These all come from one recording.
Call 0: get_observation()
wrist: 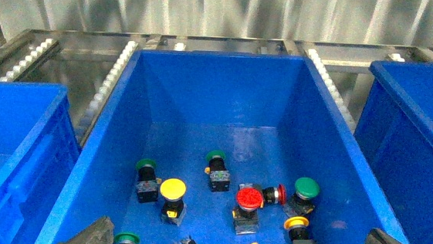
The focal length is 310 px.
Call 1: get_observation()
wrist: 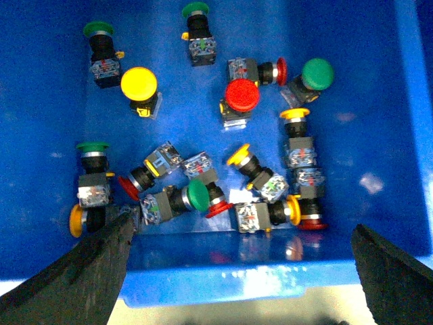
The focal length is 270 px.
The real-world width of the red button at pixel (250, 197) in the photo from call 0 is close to 4 cm.
